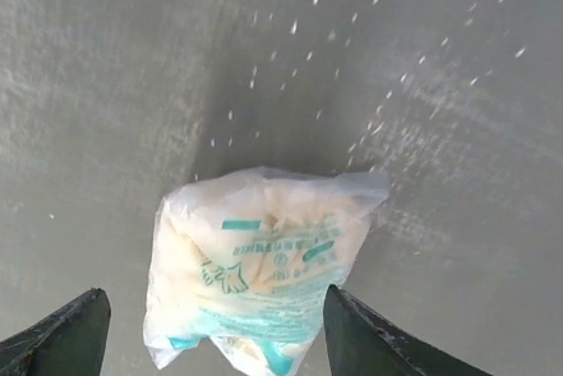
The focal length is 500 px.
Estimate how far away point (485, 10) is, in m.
0.166
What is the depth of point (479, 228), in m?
0.195
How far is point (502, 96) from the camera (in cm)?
17.6
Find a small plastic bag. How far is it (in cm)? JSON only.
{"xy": [252, 246], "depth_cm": 17.8}
